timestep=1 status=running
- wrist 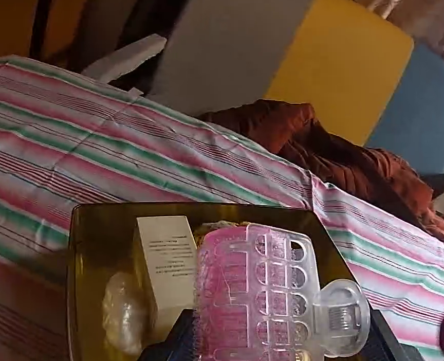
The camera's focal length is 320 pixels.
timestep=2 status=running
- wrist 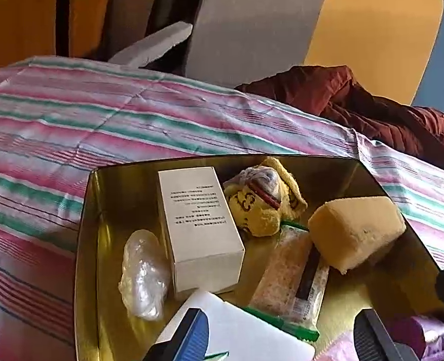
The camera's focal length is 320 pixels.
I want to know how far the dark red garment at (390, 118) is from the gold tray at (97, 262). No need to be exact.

59 cm

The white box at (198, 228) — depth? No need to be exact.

22 cm

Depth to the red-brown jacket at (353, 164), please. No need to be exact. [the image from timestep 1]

65 cm

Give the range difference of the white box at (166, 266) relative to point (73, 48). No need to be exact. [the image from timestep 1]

-96 cm

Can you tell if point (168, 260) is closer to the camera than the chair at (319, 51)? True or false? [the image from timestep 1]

True

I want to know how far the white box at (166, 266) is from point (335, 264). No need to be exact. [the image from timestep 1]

19 cm

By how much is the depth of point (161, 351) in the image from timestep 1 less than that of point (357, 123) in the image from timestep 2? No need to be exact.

47 cm

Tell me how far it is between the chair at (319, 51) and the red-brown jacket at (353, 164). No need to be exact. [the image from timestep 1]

47 cm

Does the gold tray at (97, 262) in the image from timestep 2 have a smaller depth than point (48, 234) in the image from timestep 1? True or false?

True

